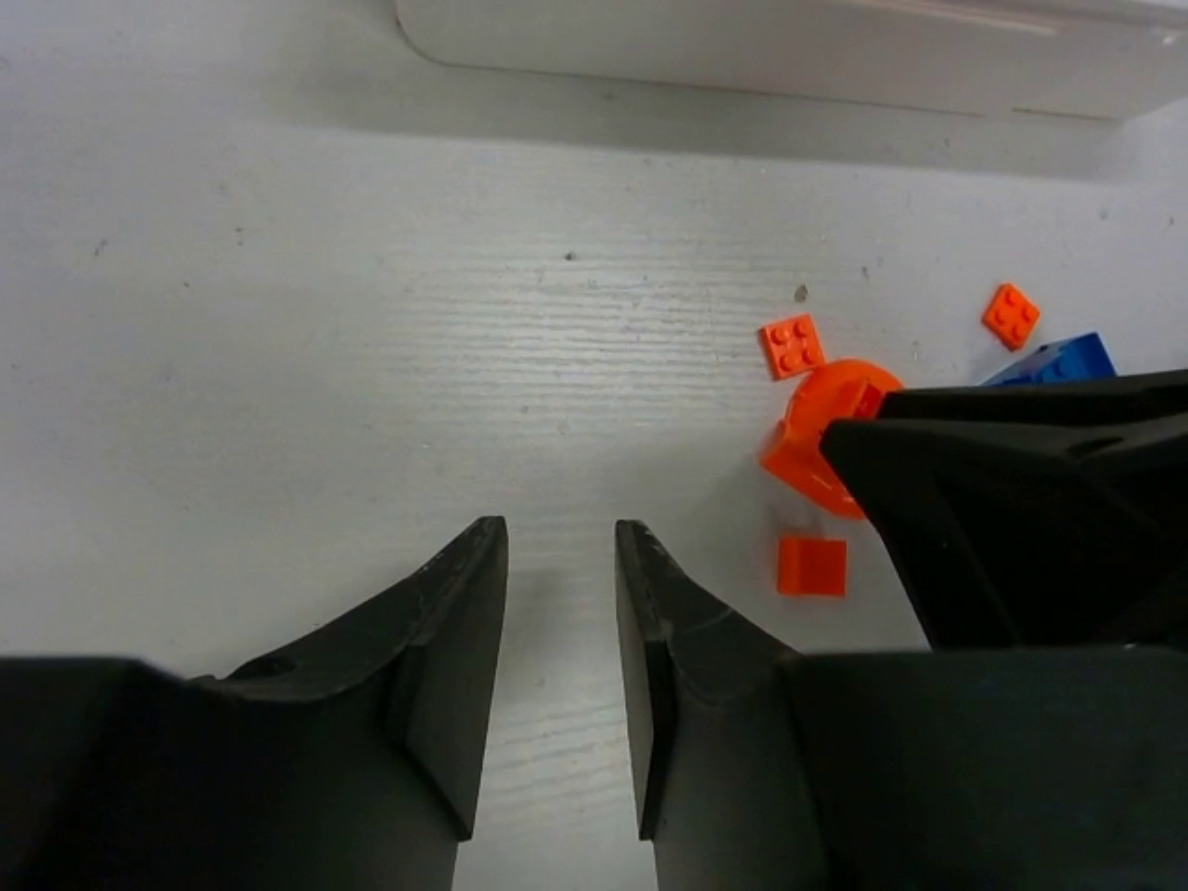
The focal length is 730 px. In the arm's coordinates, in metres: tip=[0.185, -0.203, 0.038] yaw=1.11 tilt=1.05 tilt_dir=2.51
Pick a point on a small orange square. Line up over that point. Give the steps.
Small orange square: pixel (1012, 314)
Going straight down, the gripper lands at: (534, 538)
Error right in the picture ≈ 0.157 m
Error up in the picture ≈ 0.071 m
Picture right, in the arm's axes = (cos(yaw), sin(yaw)) = (cos(1.11), sin(1.11)) = (0.445, 0.896)
Picture up, in the arm's axes = (-sin(yaw), cos(yaw)) = (-0.896, 0.445)
Move = error right × picture right + error up × picture up = 0.157 × (0.445, 0.896) + 0.071 × (-0.896, 0.445) = (0.006, 0.172) m
New position = tip + move = (0.185, -0.203) + (0.006, 0.172) = (0.191, -0.031) m
Length of the move = √(0.006² + 0.172²) = 0.172 m
Lined up already (within 0.02 m)? 0.172 ≥ 0.02, so no
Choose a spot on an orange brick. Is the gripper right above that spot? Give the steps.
Orange brick: pixel (810, 561)
Going straight down, the gripper lands at: (534, 538)
Error right in the picture ≈ 0.077 m
Error up in the picture ≈ -0.006 m
Picture right, in the arm's axes = (cos(yaw), sin(yaw)) = (cos(1.11), sin(1.11)) = (0.445, 0.896)
Picture up, in the arm's axes = (-sin(yaw), cos(yaw)) = (-0.896, 0.445)
Move = error right × picture right + error up × picture up = 0.077 × (0.445, 0.896) + (-0.006) × (-0.896, 0.445) = (0.040, 0.066) m
New position = tip + move = (0.185, -0.203) + (0.040, 0.066) = (0.225, -0.137) m
Length of the move = √(0.040² + 0.066²) = 0.077 m
Lined up (within 0.02 m)? 0.077 ≥ 0.02, so no
